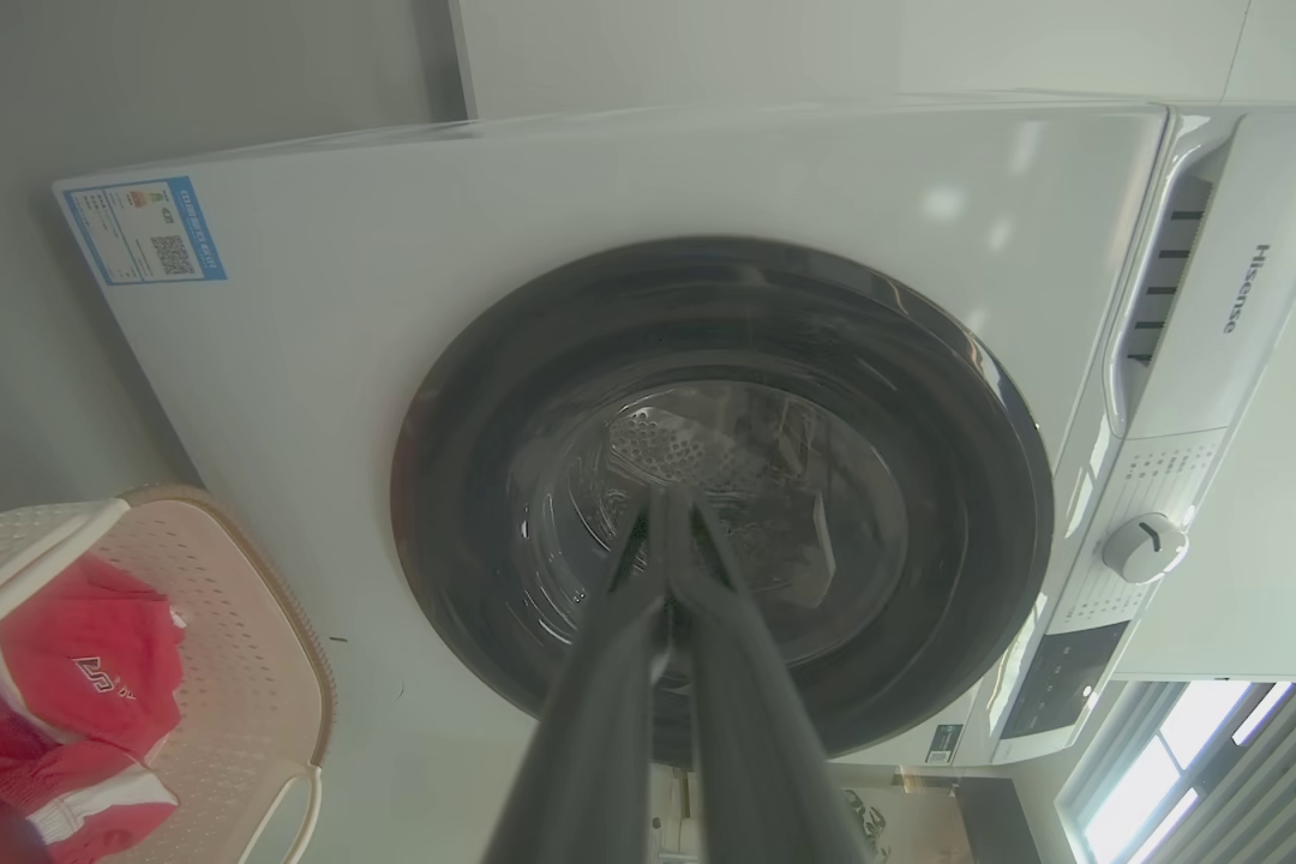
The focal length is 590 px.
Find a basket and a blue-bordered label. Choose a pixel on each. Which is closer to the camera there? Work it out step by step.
Basket: pixel (243, 748), depth ~ 48.4 cm
Blue-bordered label: pixel (142, 220), depth ~ 35.4 cm
Compare the depths: 35.4 < 48.4
Closer: blue-bordered label
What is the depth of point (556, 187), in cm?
33.3
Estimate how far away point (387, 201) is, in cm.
34.1
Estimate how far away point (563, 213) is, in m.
0.339
